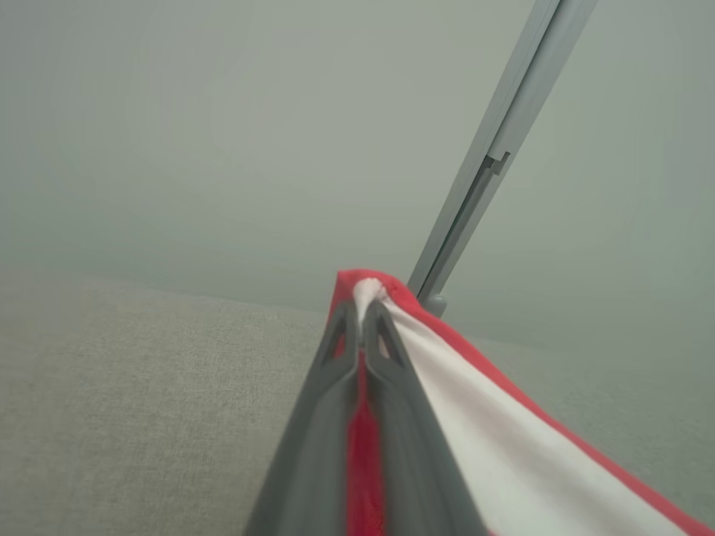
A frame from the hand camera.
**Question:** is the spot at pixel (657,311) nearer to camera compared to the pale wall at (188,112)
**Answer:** No.

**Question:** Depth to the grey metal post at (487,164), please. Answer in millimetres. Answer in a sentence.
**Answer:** The depth is 513 mm.

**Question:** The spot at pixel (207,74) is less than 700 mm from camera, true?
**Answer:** Yes.

